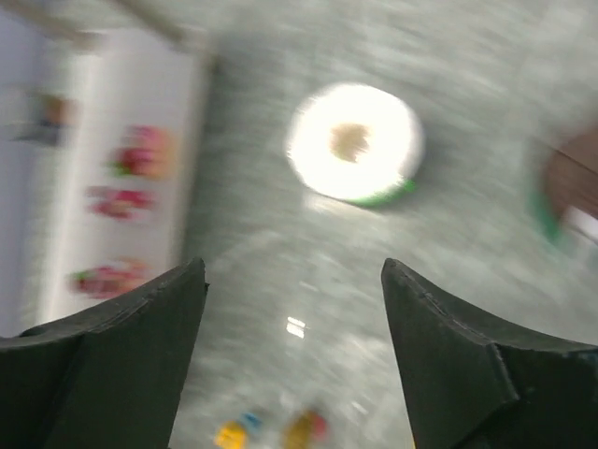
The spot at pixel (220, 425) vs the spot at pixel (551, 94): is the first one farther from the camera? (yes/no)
Yes.

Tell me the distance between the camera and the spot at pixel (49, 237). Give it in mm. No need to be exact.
~498 millimetres.

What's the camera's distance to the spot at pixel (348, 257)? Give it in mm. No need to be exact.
~412 millimetres.

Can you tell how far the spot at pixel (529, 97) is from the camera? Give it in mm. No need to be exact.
~351 millimetres.

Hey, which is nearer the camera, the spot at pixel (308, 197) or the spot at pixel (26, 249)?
The spot at pixel (308, 197).

